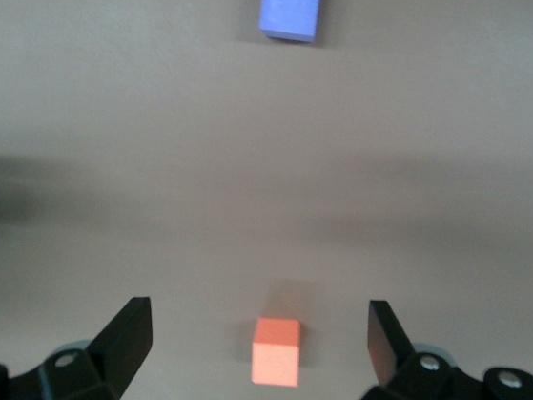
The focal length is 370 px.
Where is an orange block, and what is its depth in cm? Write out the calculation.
Location: (276, 365)
Edge pixels: (251, 350), (300, 353)
Apparent size = sqrt((300 - 251)^2 + (353 - 350)^2) = 49 px
True size ≈ 6.5 cm
Depth = focal length * true size / apparent size = 370 * 6.5 / 49 = 49.1 cm
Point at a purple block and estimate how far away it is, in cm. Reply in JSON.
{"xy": [291, 5], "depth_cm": 38.8}
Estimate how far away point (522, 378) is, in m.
0.094
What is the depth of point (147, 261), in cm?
53.0
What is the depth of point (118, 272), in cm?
53.6
